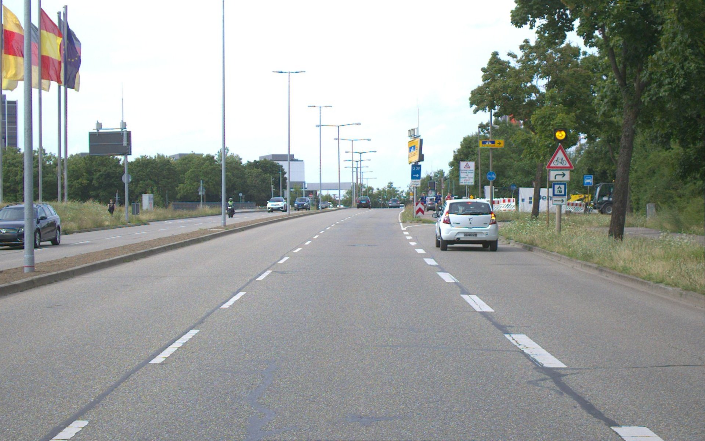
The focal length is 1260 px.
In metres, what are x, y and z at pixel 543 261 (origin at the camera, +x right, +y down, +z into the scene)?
(4.73, 1.10, 30.70)

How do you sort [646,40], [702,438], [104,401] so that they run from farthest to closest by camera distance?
[646,40] → [104,401] → [702,438]

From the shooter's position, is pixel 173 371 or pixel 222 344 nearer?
pixel 173 371

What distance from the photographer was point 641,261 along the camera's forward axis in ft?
83.3

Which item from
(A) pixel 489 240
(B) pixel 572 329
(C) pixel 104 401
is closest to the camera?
(C) pixel 104 401

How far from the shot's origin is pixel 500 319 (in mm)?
16693

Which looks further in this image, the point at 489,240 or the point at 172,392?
the point at 489,240

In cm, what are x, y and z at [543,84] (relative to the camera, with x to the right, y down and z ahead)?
(860, -582, 5607)

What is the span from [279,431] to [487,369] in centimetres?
345

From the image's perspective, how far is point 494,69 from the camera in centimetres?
5706

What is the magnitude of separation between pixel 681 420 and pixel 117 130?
71.6 meters

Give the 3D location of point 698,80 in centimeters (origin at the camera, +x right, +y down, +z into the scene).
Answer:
(811, -313, 2930)

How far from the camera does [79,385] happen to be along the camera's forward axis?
34.2 feet

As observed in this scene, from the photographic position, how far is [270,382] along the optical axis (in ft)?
35.3

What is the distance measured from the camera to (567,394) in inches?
396

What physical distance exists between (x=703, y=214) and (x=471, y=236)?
14503mm

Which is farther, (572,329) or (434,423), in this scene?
(572,329)

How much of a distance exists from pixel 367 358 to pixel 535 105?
45075 millimetres

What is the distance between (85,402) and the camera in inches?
373

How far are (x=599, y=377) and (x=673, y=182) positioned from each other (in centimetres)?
5246

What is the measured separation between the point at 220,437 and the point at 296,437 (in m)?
0.51

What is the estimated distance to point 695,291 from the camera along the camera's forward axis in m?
19.7

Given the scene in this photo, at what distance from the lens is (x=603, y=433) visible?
27.6 feet
